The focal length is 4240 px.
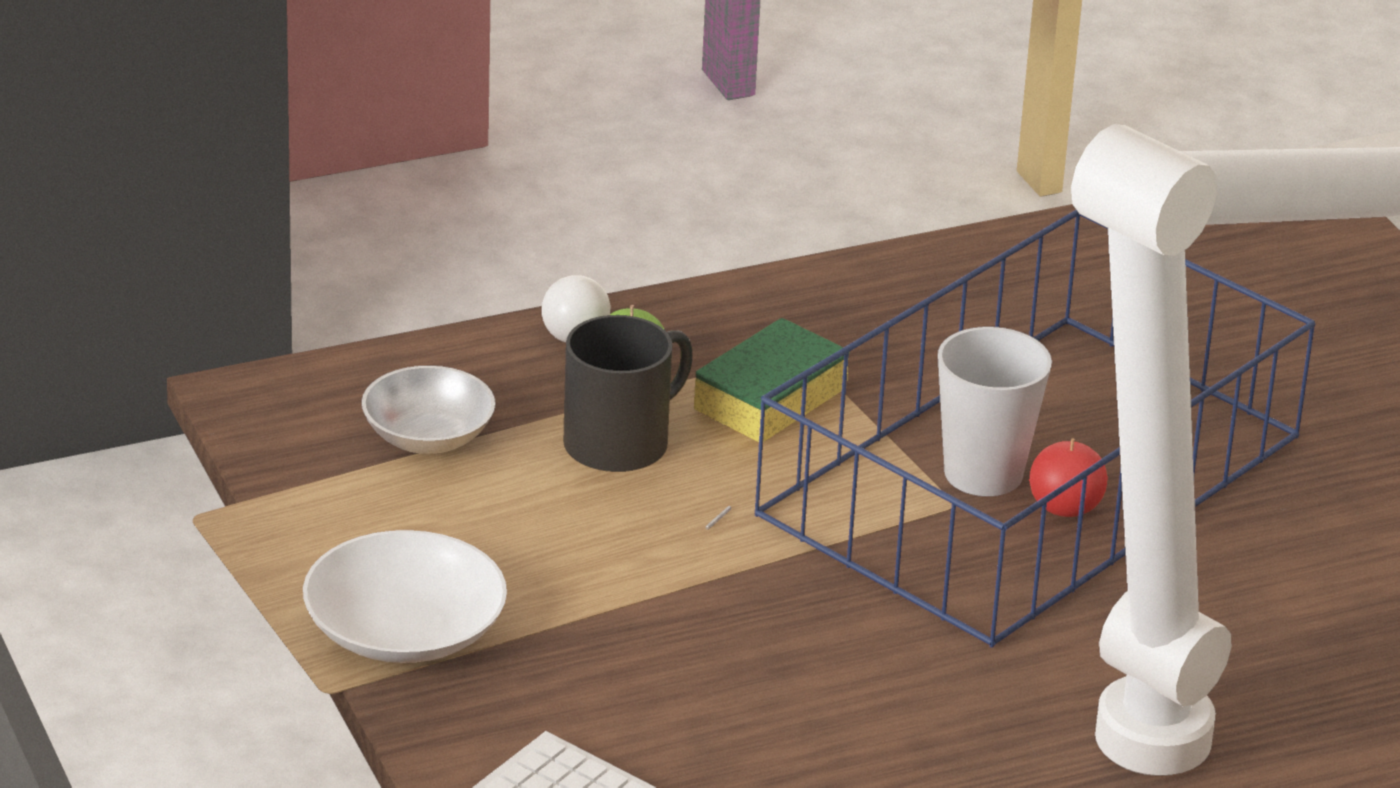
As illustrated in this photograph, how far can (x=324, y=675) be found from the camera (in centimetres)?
313.1

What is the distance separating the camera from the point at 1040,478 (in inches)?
130.41

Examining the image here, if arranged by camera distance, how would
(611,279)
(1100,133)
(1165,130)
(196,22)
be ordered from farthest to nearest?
1. (1165,130)
2. (611,279)
3. (196,22)
4. (1100,133)

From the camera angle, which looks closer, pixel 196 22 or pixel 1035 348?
pixel 1035 348

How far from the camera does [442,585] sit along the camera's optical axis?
3.214m

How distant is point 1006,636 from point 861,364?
38.3cm

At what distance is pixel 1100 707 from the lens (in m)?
3.087

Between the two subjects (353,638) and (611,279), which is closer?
(353,638)

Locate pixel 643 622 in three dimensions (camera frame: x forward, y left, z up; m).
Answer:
(3.202, 0.043, -0.173)

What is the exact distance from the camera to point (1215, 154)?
9.227 feet

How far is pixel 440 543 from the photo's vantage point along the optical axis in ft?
10.569

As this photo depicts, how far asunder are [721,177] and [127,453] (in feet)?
3.122

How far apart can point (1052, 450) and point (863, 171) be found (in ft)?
7.108

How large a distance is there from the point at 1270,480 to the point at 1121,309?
2.024ft

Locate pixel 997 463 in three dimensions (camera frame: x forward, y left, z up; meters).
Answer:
(3.334, -0.234, -0.055)

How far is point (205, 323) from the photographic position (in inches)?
190.14

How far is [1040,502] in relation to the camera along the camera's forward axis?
315.7cm

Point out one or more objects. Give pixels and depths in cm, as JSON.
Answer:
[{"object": "cup", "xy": [990, 406], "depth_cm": 329.5}, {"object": "sponge", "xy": [763, 372], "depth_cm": 342.1}]
